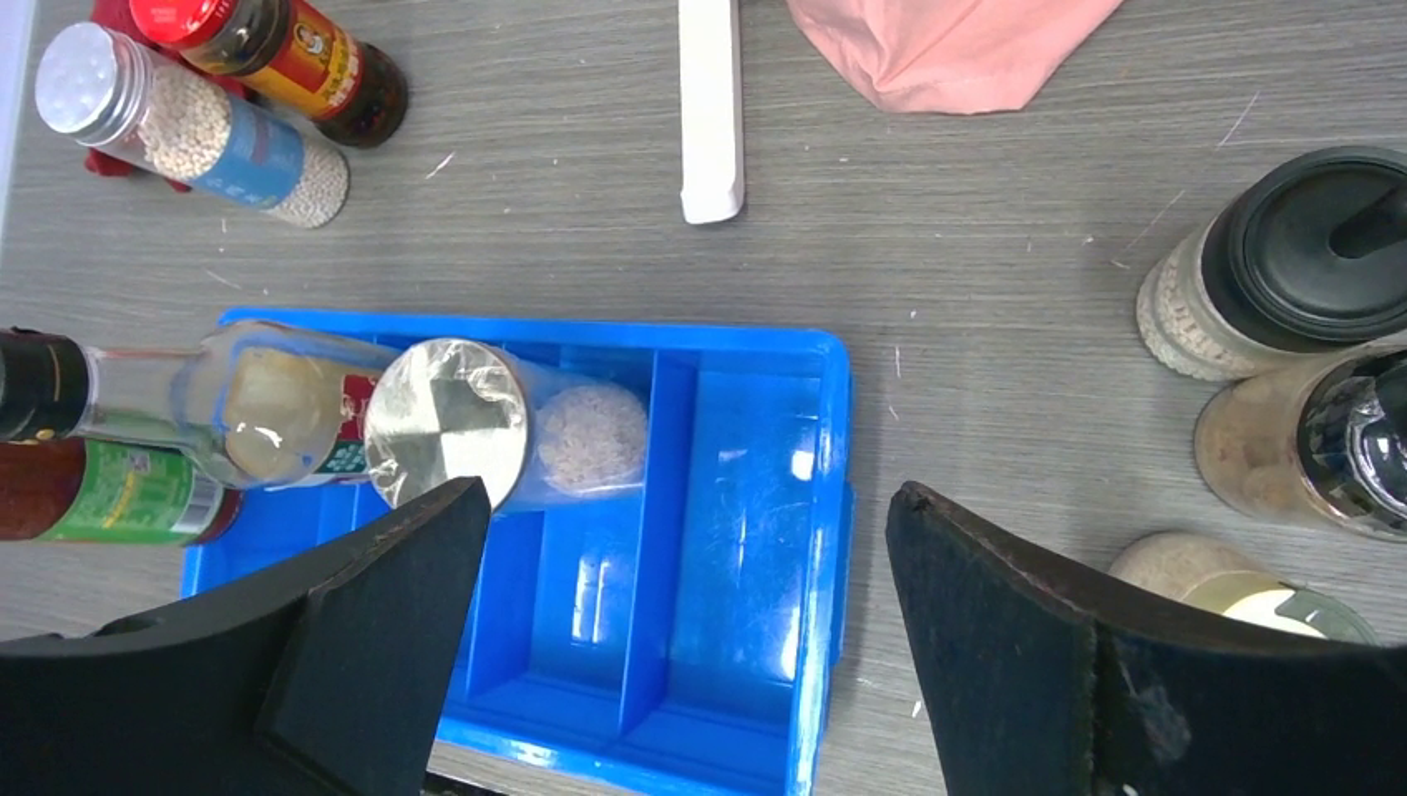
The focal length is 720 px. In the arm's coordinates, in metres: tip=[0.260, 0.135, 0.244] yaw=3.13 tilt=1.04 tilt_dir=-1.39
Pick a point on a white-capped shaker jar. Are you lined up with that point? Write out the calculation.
White-capped shaker jar: at (125, 100)
Going straight down, the gripper lands at: (803, 496)
Gap right in the picture ≈ -0.316 m
Gap up in the picture ≈ 0.194 m
Picture right, in the arm's axes = (cos(yaw), sin(yaw)) = (cos(3.13), sin(3.13)) = (-1.000, 0.012)
Picture up, in the arm's axes = (-sin(yaw), cos(yaw)) = (-0.012, -1.000)
Move = gap right × picture right + gap up × picture up = -0.316 × (-1.000, 0.012) + 0.194 × (-0.012, -1.000) = (0.314, -0.198) m
Target = tip + move = (0.260, 0.135) + (0.314, -0.198) = (0.574, -0.063) m
Distance to move = √(0.314² + (-0.198)²) = 0.371 m
Lined up (within 0.02 m)? 0.371 ≥ 0.02, so no
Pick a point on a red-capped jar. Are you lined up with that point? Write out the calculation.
Red-capped jar: at (266, 42)
Going straight down, the gripper lands at: (803, 496)
Gap right in the picture ≈ -0.273 m
Gap up in the picture ≈ 0.240 m
Picture right, in the arm's axes = (cos(yaw), sin(yaw)) = (cos(3.13), sin(3.13)) = (-1.000, 0.012)
Picture up, in the arm's axes = (-sin(yaw), cos(yaw)) = (-0.012, -1.000)
Move = gap right × picture right + gap up × picture up = -0.273 × (-1.000, 0.012) + 0.240 × (-0.012, -1.000) = (0.270, -0.243) m
Target = tip + move = (0.260, 0.135) + (0.270, -0.243) = (0.530, -0.108) m
Distance to move = √(0.270² + (-0.243)²) = 0.363 m
Lined up (within 0.02 m)? 0.363 ≥ 0.02, so no
